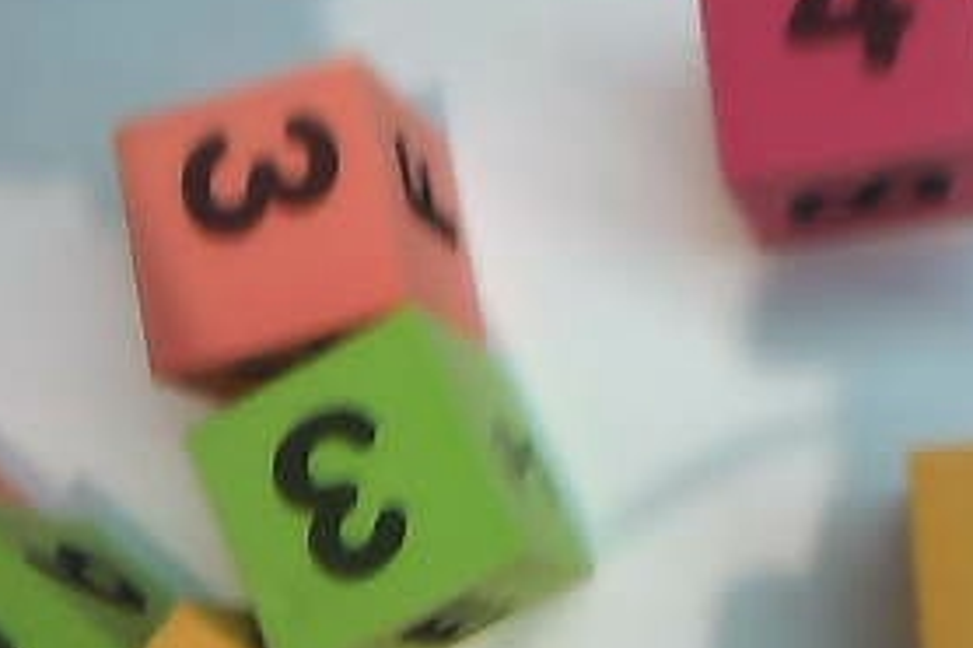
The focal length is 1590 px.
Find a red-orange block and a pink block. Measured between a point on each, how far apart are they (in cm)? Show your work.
Red-orange block: at (292, 201), depth ≈ 29.8 cm
Pink block: at (845, 22), depth ≈ 28.3 cm
Difference across the image ≈ 10.6 cm
Depth difference = 29.8 − 28.3 = 1.5 cm
Distance = √(difference across the image² + depth difference²) = √(10.6² + 1.5²) = 10.7 cm
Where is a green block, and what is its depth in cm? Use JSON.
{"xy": [5, 628], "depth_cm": 29.5}
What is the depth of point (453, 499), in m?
0.282
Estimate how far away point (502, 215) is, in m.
0.344
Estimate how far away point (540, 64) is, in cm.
34.8
